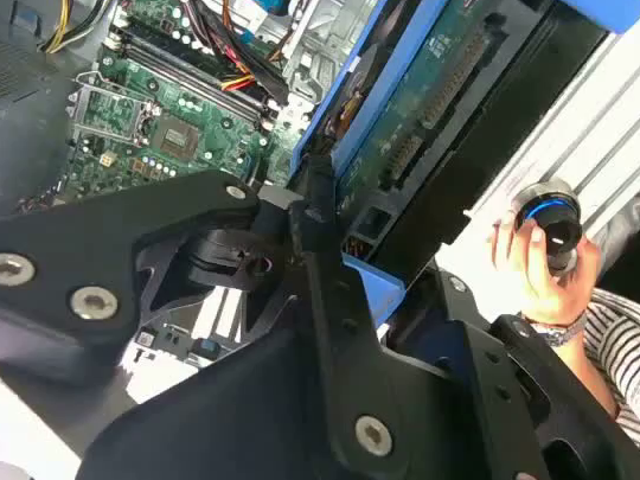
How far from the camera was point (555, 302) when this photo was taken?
19.32 inches

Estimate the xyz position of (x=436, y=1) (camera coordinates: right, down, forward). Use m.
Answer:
(0.028, -0.057, 0.110)

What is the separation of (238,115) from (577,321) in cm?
43.5

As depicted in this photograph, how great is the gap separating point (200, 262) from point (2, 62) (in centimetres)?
36.9

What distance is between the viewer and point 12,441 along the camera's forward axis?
0.062 m

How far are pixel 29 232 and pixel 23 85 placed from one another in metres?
0.355

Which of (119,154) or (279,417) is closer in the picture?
(279,417)

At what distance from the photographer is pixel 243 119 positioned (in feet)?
1.455

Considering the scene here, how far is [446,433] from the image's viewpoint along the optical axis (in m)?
0.076

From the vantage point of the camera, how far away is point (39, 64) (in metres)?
0.390

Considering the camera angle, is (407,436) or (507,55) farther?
(507,55)

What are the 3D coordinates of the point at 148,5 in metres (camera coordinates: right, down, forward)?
(-0.147, -0.201, 0.399)

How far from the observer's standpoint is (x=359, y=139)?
0.421 ft

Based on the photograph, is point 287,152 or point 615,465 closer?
point 615,465

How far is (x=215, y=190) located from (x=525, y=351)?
0.264 ft

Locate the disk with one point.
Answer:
(427, 93)

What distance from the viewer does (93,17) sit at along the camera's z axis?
0.402 metres

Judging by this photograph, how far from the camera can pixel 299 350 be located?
7.9 centimetres
